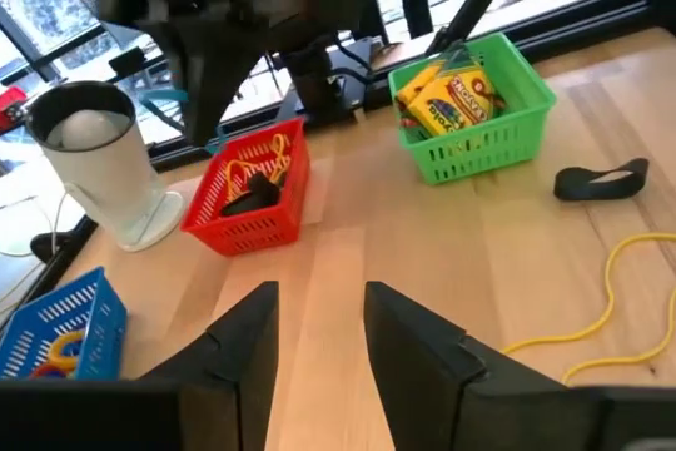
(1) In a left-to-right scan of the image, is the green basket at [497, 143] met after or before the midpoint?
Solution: After
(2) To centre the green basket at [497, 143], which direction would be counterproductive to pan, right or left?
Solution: Left
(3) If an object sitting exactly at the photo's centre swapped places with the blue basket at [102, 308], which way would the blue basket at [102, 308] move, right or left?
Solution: Right
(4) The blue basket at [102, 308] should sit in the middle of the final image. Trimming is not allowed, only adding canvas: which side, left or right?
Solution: Left
